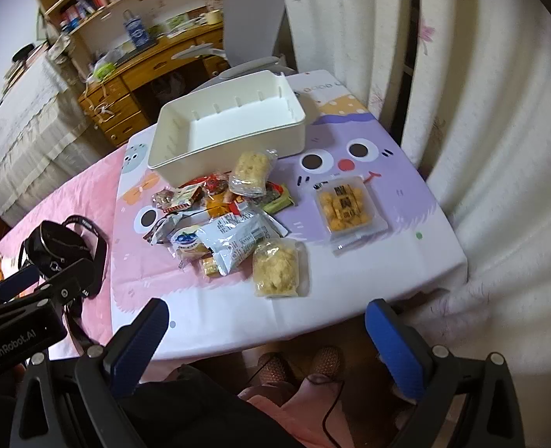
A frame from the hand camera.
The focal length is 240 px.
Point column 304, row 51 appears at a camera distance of 65.8 centimetres.
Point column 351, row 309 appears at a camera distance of 32.2 centimetres.
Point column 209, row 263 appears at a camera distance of 37.2 centimetres.
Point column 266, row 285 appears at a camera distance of 33.7 centimetres.
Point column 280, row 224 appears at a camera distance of 40.3 centimetres.
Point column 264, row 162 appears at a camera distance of 39.7 centimetres.
